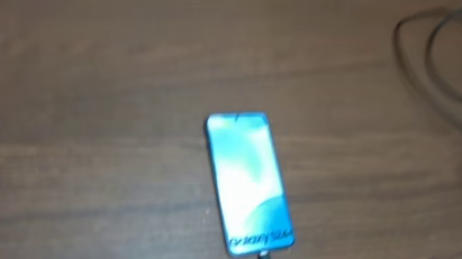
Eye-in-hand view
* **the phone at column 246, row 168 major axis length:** 160 millimetres
